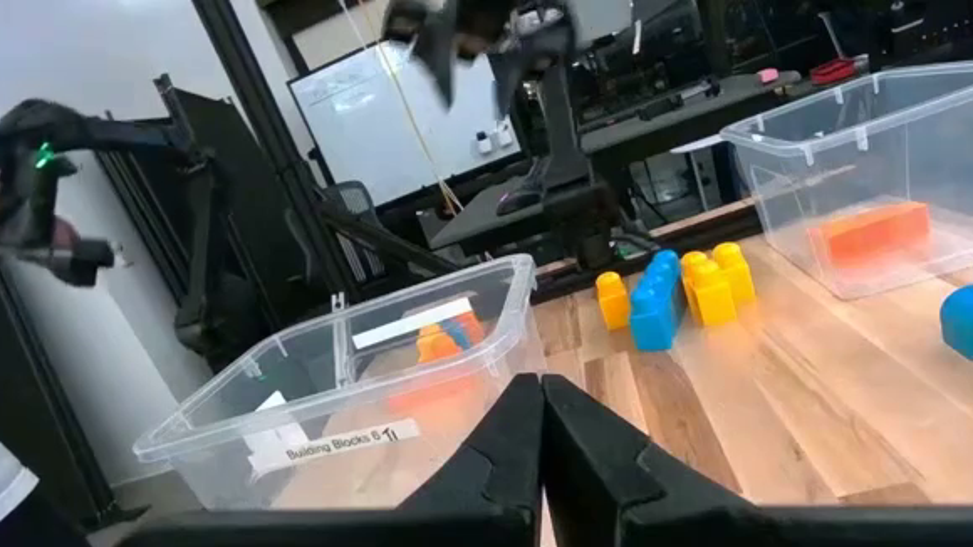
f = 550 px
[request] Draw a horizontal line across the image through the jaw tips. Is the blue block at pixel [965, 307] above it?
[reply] Yes.
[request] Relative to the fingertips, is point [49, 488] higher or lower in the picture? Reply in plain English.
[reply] In the picture, point [49, 488] appears lower than the fingertips.
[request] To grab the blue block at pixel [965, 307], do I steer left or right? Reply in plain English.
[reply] To reach the blue block at pixel [965, 307], the hand has to go right.
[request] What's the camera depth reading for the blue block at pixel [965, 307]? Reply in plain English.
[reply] Relative to the camera, the blue block at pixel [965, 307] sits at a depth of 35.6 centimetres.
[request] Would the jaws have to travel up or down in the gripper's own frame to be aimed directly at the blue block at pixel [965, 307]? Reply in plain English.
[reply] In the gripper frame, pointing straight at the blue block at pixel [965, 307] requires the gripper to move down.
